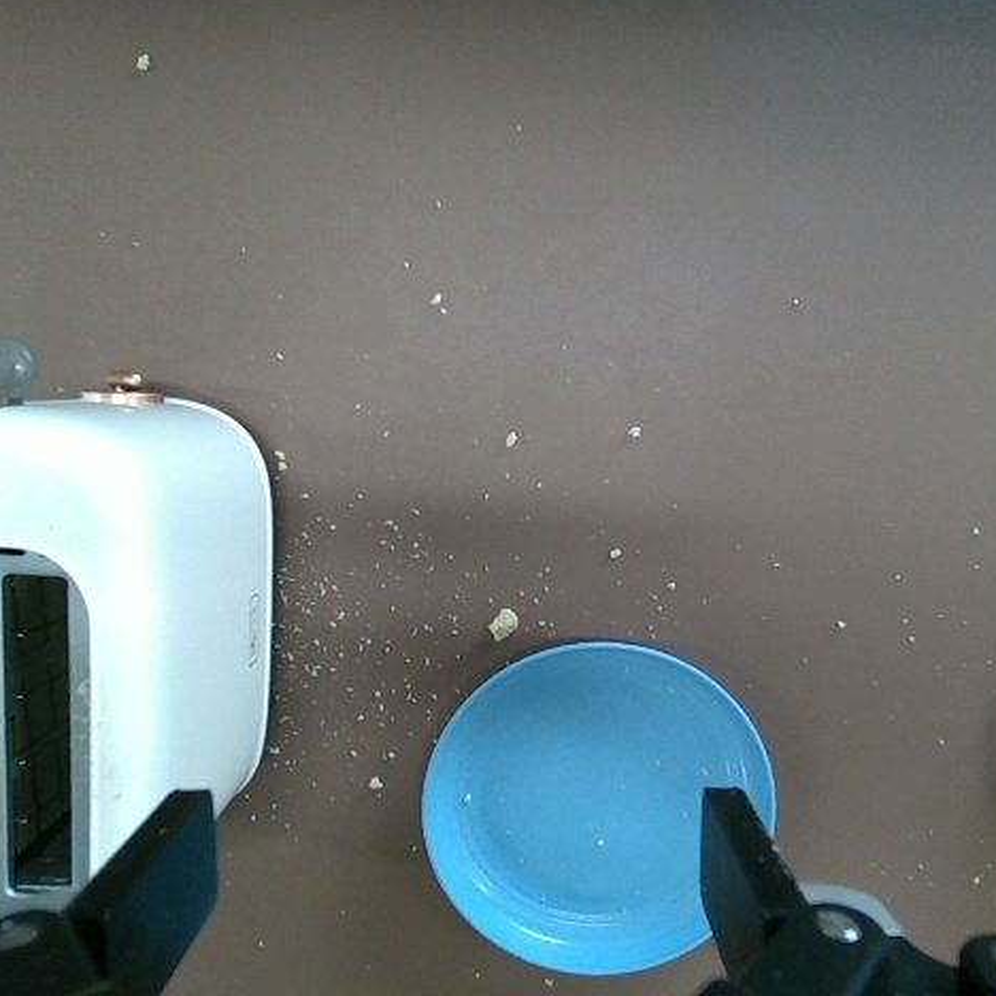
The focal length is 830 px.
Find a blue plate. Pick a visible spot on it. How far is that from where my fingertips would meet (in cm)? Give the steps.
Where the fingertips would meet: pixel (462, 806), depth ≈ 16.4 cm
Blue plate: pixel (594, 799), depth ≈ 47.7 cm
Ahead = object depth - fingertip depth = 47.7 - 16.4 = 31.3 cm
Right of the fingertips ≈ 5.7 cm
Down from the fingertips ≈ 11.4 cm
Total distance = √(ahead² + right² + down²) = √(31.3² + 5.7² + 11.4²) = 33.8 cm
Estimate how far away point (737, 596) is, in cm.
46.7
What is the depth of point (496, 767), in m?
0.47
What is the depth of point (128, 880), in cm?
11.7
